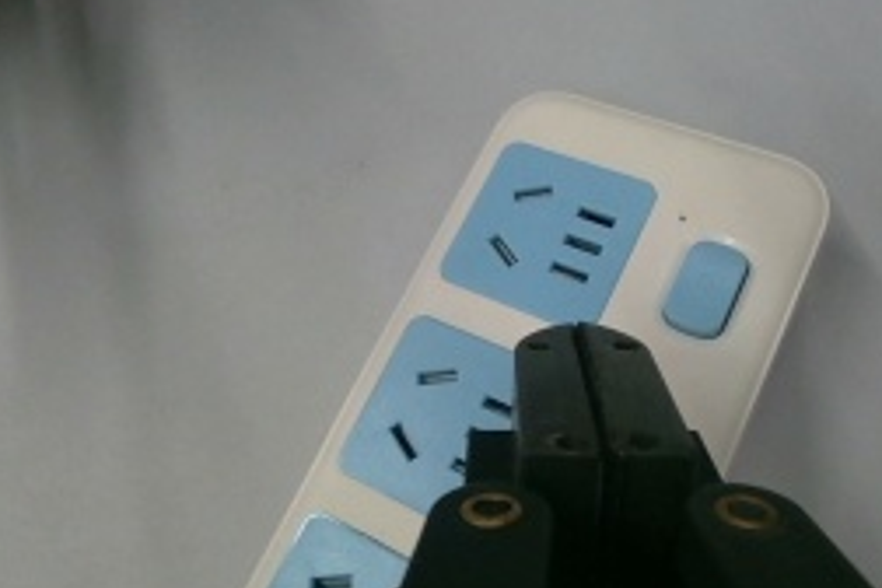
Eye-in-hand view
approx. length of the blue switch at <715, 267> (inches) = 0.7
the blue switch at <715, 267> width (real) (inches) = 0.5
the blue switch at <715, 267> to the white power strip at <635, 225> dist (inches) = 0.7
